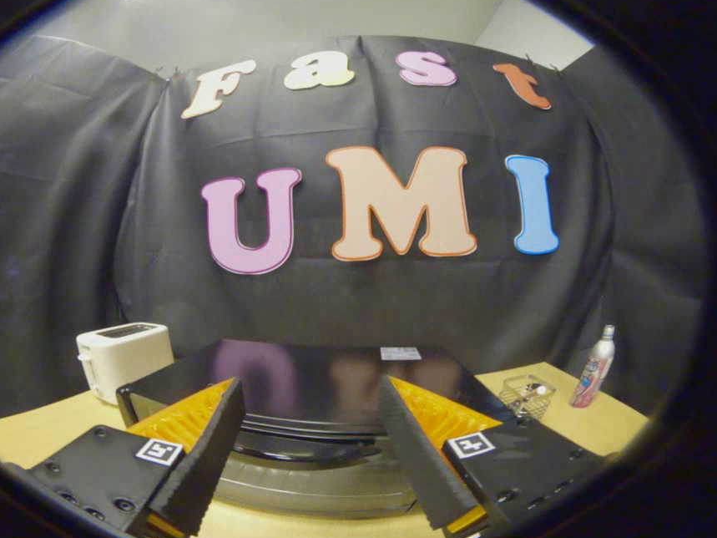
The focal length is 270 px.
The camera depth at the surface at x=377, y=244 is 622 millimeters.
The camera depth at the surface at x=175, y=118 is 670 millimeters.
The camera depth at the surface at x=456, y=166 is 608 millimeters.
